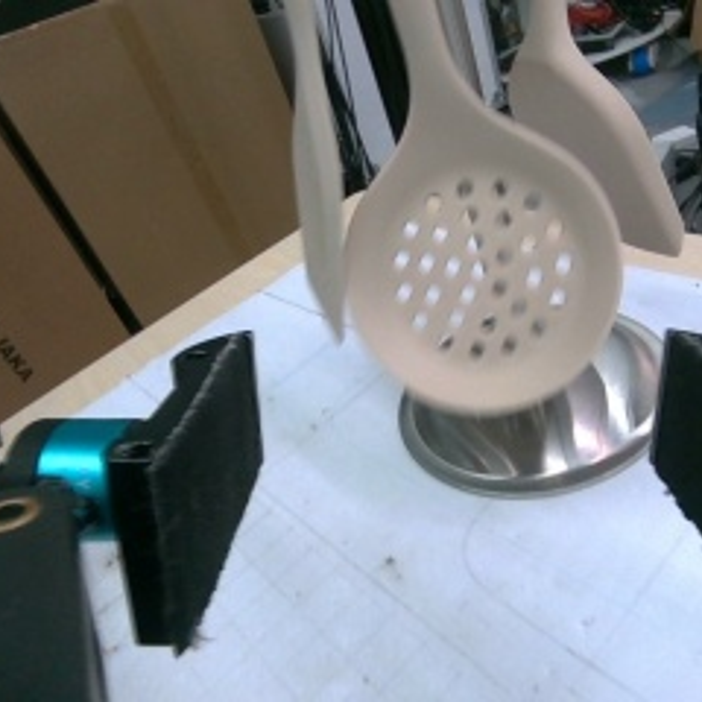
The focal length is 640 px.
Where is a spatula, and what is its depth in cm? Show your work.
Location: (571, 106)
Edges: (526, 36), (659, 252)
Size in the image = √((659 - 526)² + (252 - 36)²) = 254 px
Real size ≈ 10.0 cm
Distance = focal length · real size / size in the image = 640 · 10.0 / 254 = 25.2 cm
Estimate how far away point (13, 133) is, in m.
1.618
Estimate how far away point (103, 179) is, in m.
1.739
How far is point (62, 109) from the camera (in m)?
1.633
